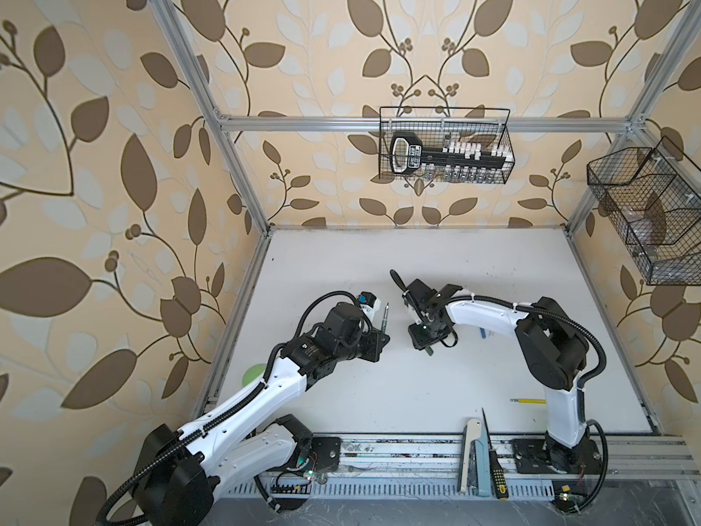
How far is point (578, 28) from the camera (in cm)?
76.5
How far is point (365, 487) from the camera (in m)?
0.717
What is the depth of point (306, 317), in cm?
70.9
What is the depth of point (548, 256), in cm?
113.7
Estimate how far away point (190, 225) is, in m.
0.834
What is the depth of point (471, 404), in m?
0.822
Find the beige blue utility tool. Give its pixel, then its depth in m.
(474, 470), 0.709 m
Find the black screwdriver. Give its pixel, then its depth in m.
(498, 472), 0.708 m
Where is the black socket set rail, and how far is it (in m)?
(450, 161), 0.858 m
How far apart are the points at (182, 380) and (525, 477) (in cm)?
85.8
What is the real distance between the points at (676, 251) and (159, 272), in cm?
119.7
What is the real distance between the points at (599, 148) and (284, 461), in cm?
118.0
